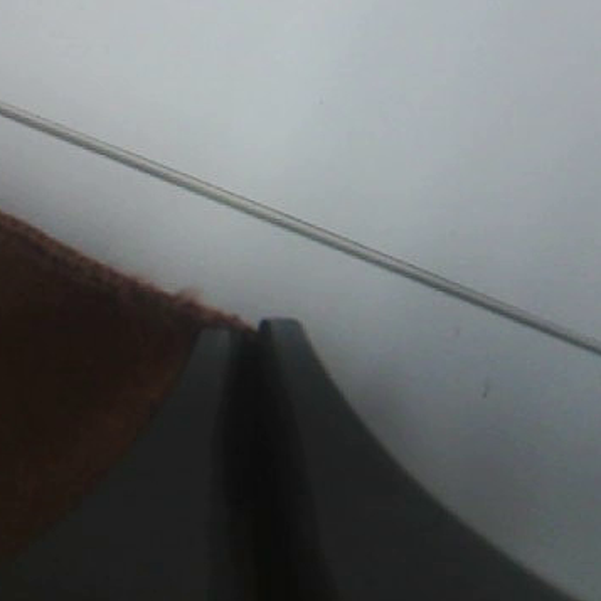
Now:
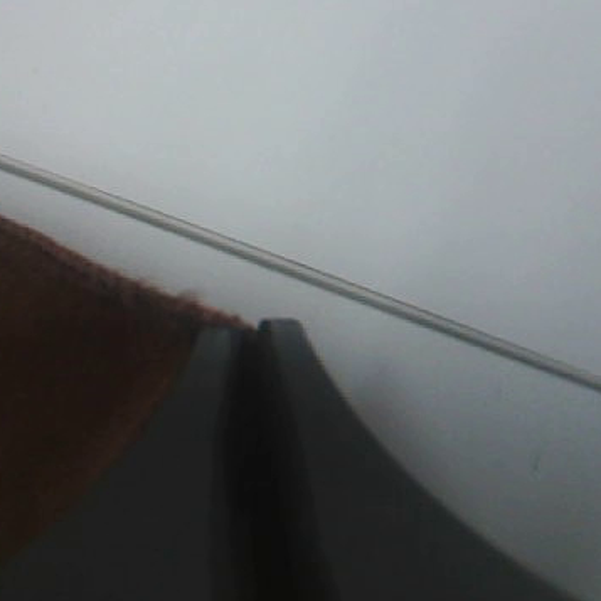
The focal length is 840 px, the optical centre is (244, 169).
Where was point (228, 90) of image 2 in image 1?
[235, 54]
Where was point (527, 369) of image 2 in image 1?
[494, 316]
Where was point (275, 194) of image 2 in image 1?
[276, 153]
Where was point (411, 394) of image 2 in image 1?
[391, 335]
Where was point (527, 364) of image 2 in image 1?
[494, 312]
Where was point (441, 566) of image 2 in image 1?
on the gripper
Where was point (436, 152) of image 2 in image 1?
[424, 119]
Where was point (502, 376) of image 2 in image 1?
[471, 321]
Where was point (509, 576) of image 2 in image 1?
on the gripper
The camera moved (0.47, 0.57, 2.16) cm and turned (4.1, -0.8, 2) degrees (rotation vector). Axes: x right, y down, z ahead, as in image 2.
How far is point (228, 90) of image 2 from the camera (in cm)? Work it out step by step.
In image 1: (235, 54)
Lens distortion: small
Without the rotation = (235, 54) rotated by (-4.1, 0.8, -2) degrees = (244, 115)
Disparity in y = 115 − 90 = 25 px
Pixels from centre = 115 − 169 = -54 px
Depth = (focal length × move down − pixels from centre × move ahead) / disparity = (840 × 0.57 − (-54) × 2.16) / 25 = (478.8 − (-116.64)) / 25 = 595.44 / 25 = 23.8 cm
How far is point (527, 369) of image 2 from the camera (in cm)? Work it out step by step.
In image 1: (494, 316)
Lens distortion: small
Without the rotation = (494, 316) rotated by (-4.1, 0.8, -2) degrees = (517, 370)
Disparity in x = 517 − 527 = -10 px
Pixels from centre = 517 − 244 = 273 px
Depth = (focal length × move right − pixels from centre × move ahead) / disparity = (840 × 0.47 − 273 × 2.16) / (-10) = (394.8 − 589.68) / (-10) = -194.88 / (-10) = 19.5 cm
